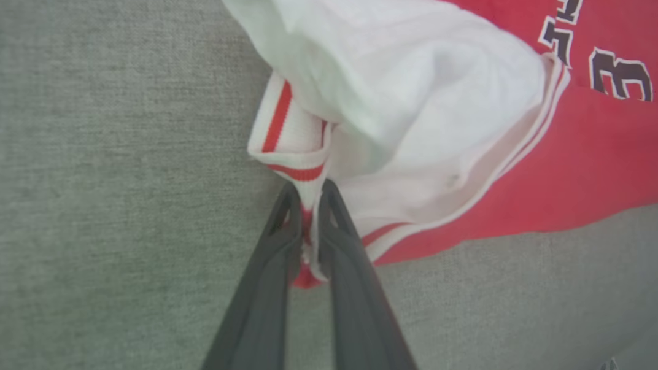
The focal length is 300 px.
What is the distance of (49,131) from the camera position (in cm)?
9.4

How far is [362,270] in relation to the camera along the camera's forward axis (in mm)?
70

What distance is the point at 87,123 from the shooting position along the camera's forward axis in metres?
0.098

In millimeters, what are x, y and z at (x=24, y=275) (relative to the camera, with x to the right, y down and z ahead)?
(-98, 30, 92)

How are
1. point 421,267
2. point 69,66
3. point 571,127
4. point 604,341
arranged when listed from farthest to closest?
1. point 604,341
2. point 571,127
3. point 421,267
4. point 69,66

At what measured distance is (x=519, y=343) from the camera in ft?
0.576

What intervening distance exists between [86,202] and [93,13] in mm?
67

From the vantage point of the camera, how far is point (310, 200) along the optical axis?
9.3 cm

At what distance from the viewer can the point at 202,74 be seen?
0.110m

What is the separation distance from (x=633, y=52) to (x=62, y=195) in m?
0.332

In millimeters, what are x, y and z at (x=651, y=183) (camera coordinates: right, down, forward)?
(217, -1, 199)

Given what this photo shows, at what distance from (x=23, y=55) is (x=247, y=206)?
0.091 metres

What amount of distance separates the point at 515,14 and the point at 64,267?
9.27 inches

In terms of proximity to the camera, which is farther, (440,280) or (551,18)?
(551,18)

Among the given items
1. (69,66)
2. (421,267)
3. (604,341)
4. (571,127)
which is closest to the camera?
(69,66)

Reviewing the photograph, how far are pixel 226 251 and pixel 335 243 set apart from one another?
2.16 inches

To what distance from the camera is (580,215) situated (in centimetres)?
17.9

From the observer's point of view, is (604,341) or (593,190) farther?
(604,341)

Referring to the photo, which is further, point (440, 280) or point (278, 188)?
point (440, 280)

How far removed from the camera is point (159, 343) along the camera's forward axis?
0.107 m

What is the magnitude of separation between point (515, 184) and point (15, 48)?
215 mm

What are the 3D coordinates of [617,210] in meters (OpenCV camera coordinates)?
(0.185, 0.017, 0.193)

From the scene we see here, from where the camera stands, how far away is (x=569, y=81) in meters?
0.169
